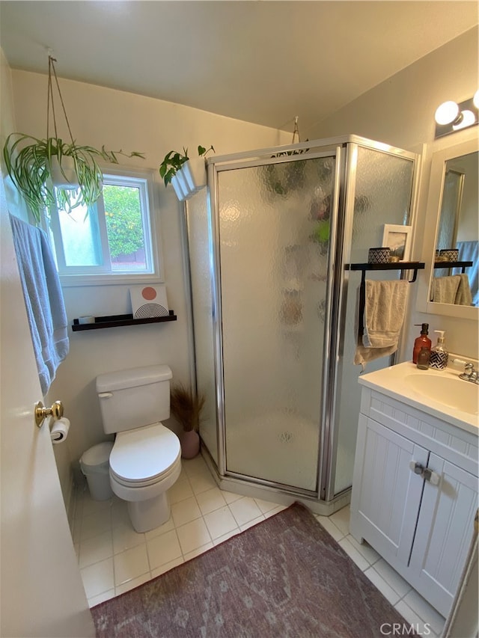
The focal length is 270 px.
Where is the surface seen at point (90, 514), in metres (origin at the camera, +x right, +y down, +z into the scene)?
(-0.89, 1.17, 1.60)

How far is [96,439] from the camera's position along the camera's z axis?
6.02 feet

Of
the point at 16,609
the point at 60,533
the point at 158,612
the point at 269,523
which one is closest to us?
the point at 16,609

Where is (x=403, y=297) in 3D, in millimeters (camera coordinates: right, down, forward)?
(838, -111, 1362)

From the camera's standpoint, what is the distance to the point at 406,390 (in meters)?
1.12

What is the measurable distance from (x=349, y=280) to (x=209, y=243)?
78 cm

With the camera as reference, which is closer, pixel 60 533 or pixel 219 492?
pixel 60 533

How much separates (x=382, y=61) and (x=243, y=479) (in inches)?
97.0

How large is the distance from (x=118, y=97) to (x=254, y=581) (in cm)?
265

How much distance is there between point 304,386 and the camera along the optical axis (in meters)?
1.54

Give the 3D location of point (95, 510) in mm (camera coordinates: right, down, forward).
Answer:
(-878, 1167, 1627)

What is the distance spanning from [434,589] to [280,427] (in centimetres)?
89

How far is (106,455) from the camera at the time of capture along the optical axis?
1697 mm

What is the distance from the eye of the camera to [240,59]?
131 centimetres

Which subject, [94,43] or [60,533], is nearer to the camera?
[60,533]

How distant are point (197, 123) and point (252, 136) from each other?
0.42m

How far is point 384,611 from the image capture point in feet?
3.66

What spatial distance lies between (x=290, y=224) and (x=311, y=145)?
1.17 feet

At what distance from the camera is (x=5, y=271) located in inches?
25.5

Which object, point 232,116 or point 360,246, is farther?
point 232,116

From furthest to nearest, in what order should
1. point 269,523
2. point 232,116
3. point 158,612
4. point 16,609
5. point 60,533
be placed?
point 232,116 > point 269,523 > point 158,612 > point 60,533 > point 16,609

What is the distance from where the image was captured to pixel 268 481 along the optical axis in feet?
5.55

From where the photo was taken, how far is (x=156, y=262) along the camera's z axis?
1827 mm
